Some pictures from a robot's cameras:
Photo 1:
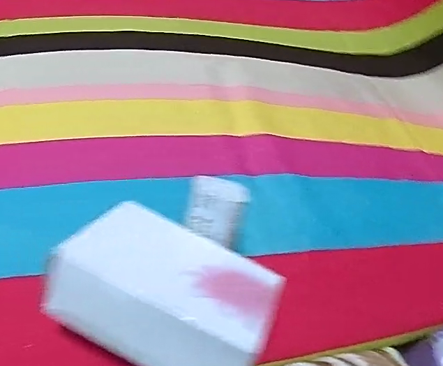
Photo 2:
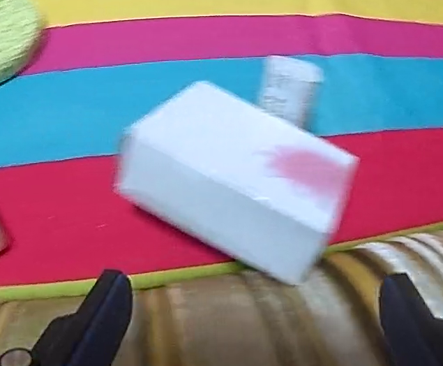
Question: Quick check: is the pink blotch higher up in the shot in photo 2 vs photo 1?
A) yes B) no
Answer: A)

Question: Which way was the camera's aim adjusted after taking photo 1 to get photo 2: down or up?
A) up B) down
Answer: B)

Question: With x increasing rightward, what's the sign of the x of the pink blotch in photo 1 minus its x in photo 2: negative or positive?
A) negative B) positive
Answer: A)

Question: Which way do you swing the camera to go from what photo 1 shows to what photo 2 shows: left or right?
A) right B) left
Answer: B)

